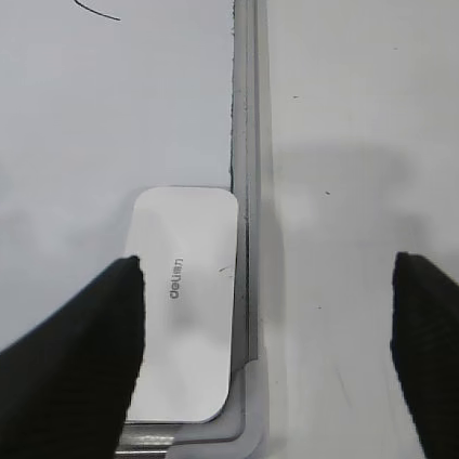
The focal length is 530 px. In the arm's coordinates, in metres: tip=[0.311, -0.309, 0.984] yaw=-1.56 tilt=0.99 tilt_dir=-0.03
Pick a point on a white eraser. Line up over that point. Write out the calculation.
White eraser: at (189, 297)
Going straight down, the gripper lands at: (239, 419)
Error right in the image ≈ -0.028 m
Error up in the image ≈ 0.056 m
Image right, in the arm's axes = (cos(yaw), sin(yaw)) = (cos(-1.56), sin(-1.56)) = (0.011, -1.000)
Image up, in the arm's axes = (-sin(yaw), cos(yaw)) = (1.000, 0.011)
Move = error right · image right + error up · image up = -0.028 · (0.011, -1.000) + 0.056 · (1.000, 0.011) = (0.056, 0.029) m
Target = tip + move = (0.311, -0.309) + (0.056, 0.029) = (0.367, -0.280) m
Distance to move = √(0.056² + 0.029²) = 0.063 m
Lined up to begin with (within 0.02 m)? 0.063 ≥ 0.02, so no
